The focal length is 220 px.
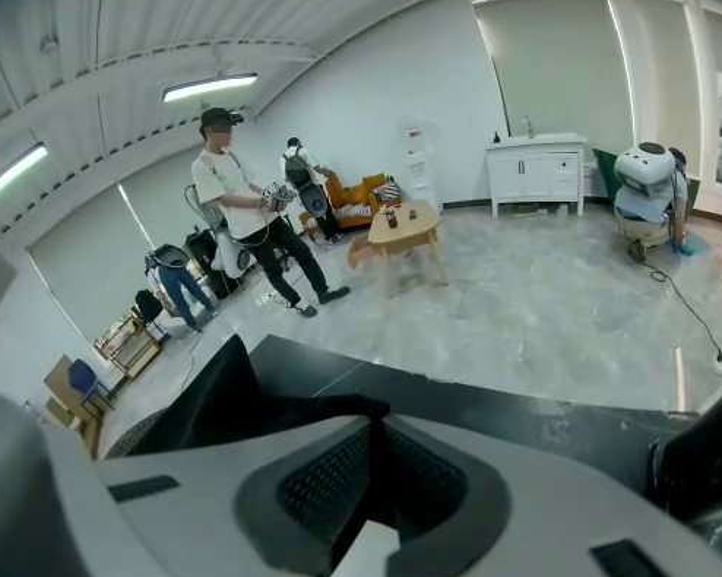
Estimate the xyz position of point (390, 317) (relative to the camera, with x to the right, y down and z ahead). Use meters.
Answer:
(0.204, 0.199, 1.476)

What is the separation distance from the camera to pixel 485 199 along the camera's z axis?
104.05 inches

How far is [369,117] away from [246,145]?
2.58 metres

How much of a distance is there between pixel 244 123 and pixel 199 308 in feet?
12.03

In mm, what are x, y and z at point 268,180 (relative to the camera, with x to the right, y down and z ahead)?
(-1903, -2224, 4175)

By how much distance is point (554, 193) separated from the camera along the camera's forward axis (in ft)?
5.78

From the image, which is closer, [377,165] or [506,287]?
[506,287]

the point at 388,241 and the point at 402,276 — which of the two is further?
the point at 402,276

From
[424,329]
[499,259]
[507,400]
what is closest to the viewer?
[507,400]

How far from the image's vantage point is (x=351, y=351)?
1333 millimetres

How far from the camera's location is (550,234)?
5.325ft

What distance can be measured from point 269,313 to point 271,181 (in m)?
3.31

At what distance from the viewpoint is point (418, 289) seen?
162.9 centimetres

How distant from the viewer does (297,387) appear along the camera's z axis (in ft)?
0.67

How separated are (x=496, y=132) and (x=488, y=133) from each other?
92 millimetres

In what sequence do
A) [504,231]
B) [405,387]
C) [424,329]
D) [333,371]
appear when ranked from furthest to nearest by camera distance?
[504,231]
[424,329]
[333,371]
[405,387]

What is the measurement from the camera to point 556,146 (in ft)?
4.96

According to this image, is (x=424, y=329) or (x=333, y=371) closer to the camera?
(x=333, y=371)

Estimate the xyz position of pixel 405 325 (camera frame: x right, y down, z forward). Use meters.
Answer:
(0.284, 0.232, 1.366)

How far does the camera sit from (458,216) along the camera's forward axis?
2624mm

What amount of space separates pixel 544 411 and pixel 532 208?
3.00 m

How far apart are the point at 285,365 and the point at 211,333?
2.80 meters

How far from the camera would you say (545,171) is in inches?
67.05
